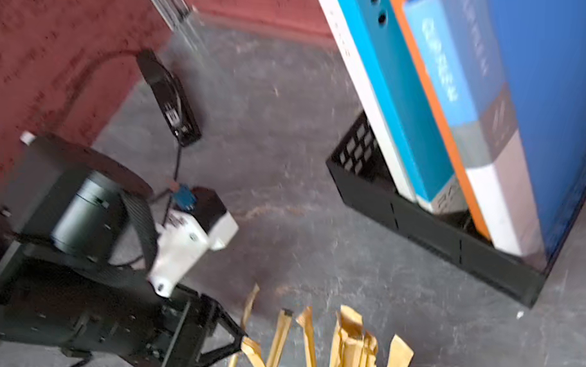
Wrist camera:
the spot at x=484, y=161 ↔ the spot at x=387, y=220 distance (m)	0.20
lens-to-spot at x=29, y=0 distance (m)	0.71
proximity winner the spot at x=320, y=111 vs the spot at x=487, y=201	spot at x=487, y=201
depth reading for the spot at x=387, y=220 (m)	0.49
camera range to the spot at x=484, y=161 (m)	0.30
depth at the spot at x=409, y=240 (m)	0.49
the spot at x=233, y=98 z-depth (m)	0.71
